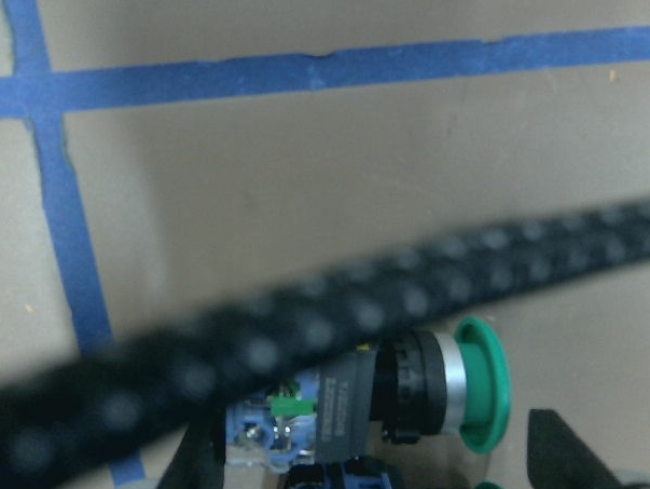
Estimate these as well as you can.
Looking at this photo, what's the depth of the spot at pixel (299, 402)?
a. 7.1 cm b. 1.8 cm c. 3.6 cm d. 14.1 cm
Answer:
d
is the spot at pixel (0, 111) further away than 23 cm from cam
a. Yes b. No
Answer:
b
Give me the range from the camera to the spot at pixel (468, 428).
a. 6.0 cm b. 3.8 cm c. 14.9 cm d. 9.4 cm
Answer:
c
